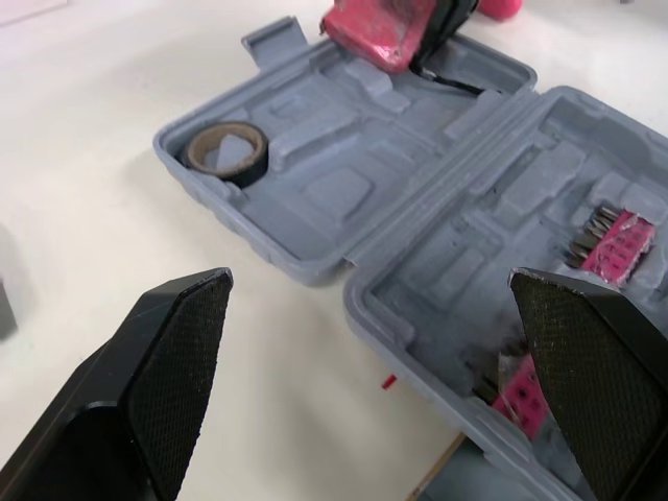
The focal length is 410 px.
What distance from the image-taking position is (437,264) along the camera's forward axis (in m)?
0.185

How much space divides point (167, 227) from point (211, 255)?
28mm

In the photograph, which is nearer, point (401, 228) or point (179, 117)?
point (401, 228)

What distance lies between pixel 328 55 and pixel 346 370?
0.654ft

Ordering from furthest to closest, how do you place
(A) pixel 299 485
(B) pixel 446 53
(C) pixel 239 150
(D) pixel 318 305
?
(B) pixel 446 53 → (C) pixel 239 150 → (D) pixel 318 305 → (A) pixel 299 485

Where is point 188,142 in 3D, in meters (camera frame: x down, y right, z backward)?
(-0.057, -0.077, -0.217)

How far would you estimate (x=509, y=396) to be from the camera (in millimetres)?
149

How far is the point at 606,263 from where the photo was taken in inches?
7.20

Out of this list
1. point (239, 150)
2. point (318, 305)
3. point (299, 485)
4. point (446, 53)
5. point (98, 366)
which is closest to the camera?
point (98, 366)

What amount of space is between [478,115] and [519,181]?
4.9cm

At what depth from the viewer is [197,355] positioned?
78 mm

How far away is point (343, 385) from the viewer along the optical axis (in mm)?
160

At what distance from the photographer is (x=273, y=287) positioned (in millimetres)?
181

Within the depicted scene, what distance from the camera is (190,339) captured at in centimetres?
7.4

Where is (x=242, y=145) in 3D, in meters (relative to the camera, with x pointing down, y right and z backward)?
(-0.055, -0.049, -0.219)

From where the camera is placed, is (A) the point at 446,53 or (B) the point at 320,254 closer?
(B) the point at 320,254

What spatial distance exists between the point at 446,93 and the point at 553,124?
0.214 feet

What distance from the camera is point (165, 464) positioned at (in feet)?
0.211

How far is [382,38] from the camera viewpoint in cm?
24.4

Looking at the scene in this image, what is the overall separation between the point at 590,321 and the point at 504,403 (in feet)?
0.291

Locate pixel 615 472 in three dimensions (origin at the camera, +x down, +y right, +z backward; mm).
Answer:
(35, 45, -64)

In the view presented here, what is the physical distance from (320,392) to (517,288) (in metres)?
0.089

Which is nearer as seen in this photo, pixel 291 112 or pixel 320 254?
pixel 320 254
